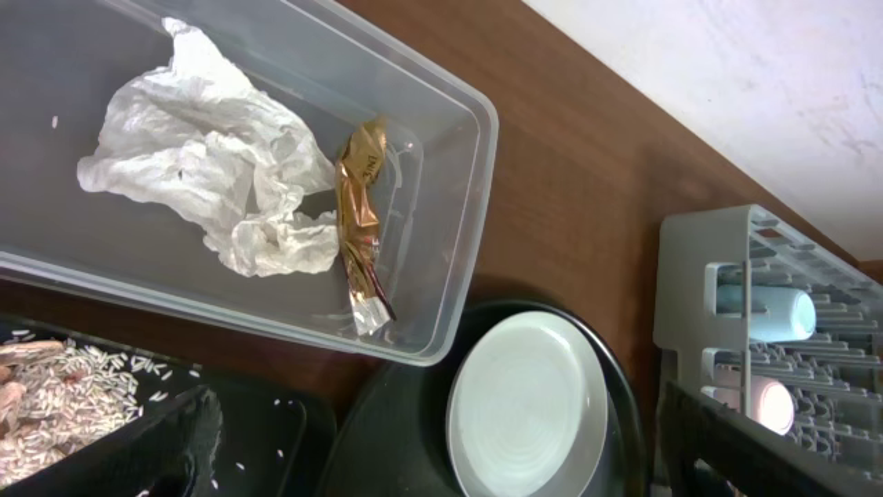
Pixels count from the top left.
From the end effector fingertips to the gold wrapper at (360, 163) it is 0.259 m.
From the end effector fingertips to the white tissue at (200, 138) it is 0.242 m.
